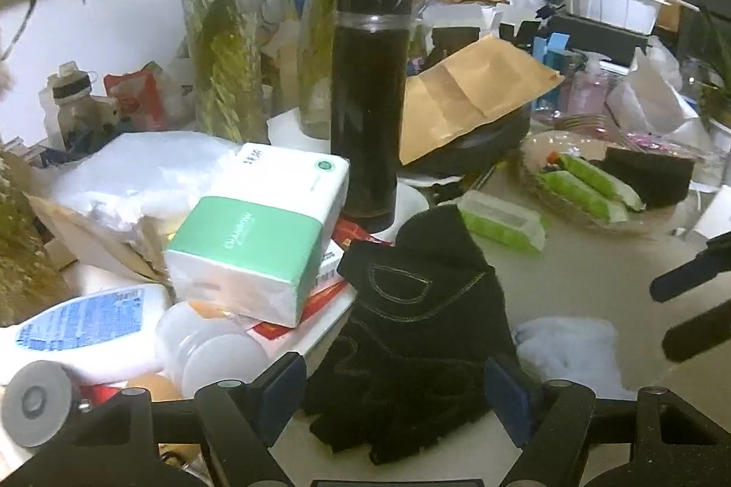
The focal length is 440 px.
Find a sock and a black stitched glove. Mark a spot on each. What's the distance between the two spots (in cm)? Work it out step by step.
Sock: pixel (573, 354), depth: about 24.7 cm
Black stitched glove: pixel (416, 339), depth: about 26.8 cm
Difference across the image: about 9.6 cm
Depth difference = 26.8 - 24.7 = 2.1 cm
Distance = sqrt(difference across the image^2 + depth difference^2) = sqrt(9.6^2 + 2.1^2) = 9.8 cm
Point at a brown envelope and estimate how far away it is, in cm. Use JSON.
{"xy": [471, 93], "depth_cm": 45.8}
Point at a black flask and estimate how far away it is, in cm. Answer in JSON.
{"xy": [371, 104], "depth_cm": 34.8}
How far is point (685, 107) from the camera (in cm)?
58.5
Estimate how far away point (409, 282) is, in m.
0.28
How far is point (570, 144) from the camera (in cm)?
58.8
